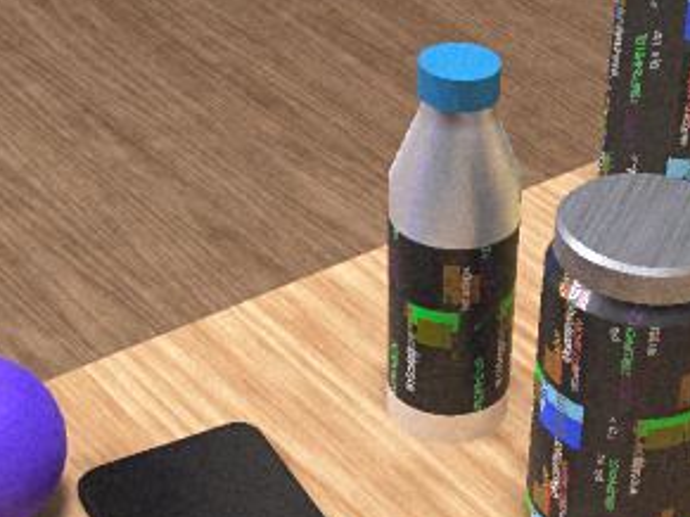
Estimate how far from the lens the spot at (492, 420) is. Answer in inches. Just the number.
24.5

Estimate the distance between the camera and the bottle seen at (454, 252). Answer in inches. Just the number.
22.3

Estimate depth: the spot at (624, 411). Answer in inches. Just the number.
19.9

